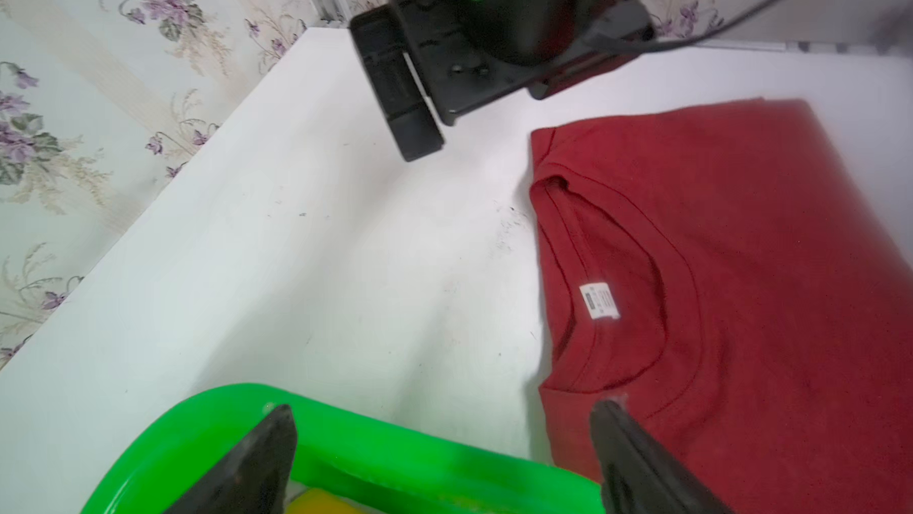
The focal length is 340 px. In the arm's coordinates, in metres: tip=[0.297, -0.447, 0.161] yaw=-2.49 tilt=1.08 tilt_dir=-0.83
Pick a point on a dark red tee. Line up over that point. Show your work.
Dark red tee: at (755, 292)
Where the gripper would land: (469, 435)
Error right in the picture ≈ 0.183 m
Error up in the picture ≈ 0.080 m
Picture right, in the arm's axes = (cos(yaw), sin(yaw)) = (cos(-2.49), sin(-2.49)) = (-0.795, -0.606)
Picture up, in the arm's axes = (-sin(yaw), cos(yaw)) = (0.606, -0.795)
Move = error right × picture right + error up × picture up = 0.183 × (-0.795, -0.606) + 0.080 × (0.606, -0.795) = (-0.097, -0.174) m
New position = tip + move = (0.297, -0.447) + (-0.097, -0.174) = (0.200, -0.621) m
Length of the move = √((-0.097)² + (-0.174)²) = 0.199 m
Lined up before the move (within 0.02 m)? 0.199 ≥ 0.02, so no
